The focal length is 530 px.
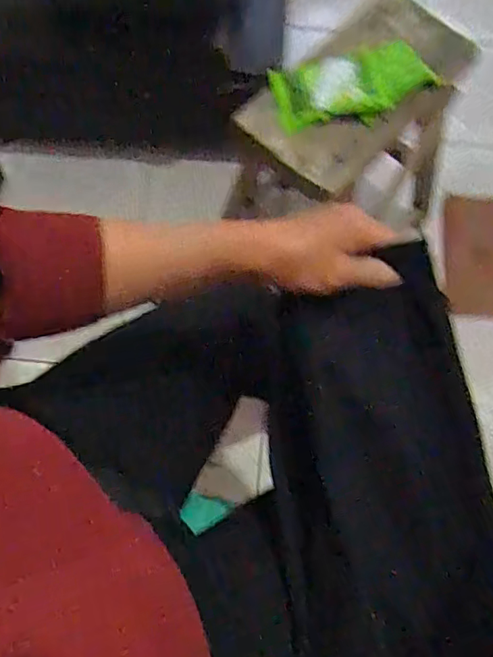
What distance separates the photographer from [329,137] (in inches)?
28.10

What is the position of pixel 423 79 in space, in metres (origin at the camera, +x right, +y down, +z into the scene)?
(0.243, -0.342, 0.721)

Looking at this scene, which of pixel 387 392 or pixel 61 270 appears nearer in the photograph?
pixel 61 270

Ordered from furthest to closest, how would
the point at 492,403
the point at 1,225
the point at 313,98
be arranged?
the point at 492,403
the point at 313,98
the point at 1,225

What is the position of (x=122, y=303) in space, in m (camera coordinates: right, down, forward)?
(-0.089, -0.018, 0.376)

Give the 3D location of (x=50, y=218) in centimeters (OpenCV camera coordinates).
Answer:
(-12.8, -7.2, 34.3)

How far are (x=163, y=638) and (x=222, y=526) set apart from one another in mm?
180

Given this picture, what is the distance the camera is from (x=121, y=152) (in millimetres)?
1114

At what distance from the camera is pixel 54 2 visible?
2.747 ft

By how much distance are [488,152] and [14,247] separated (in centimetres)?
113.7

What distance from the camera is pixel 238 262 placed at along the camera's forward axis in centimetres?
36.7

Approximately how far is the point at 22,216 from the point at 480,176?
3.577 feet

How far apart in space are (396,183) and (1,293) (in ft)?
2.305

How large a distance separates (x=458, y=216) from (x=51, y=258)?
99.6 centimetres

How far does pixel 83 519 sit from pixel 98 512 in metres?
0.012

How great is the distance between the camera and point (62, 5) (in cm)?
83.9

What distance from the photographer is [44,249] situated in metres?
0.340

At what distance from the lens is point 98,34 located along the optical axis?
87.9cm

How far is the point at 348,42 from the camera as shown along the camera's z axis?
788mm

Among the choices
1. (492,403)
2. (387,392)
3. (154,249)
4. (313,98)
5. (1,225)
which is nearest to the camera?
(1,225)

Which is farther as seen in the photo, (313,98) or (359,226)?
(313,98)

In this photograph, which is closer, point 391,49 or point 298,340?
point 298,340

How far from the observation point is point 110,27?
87.1cm
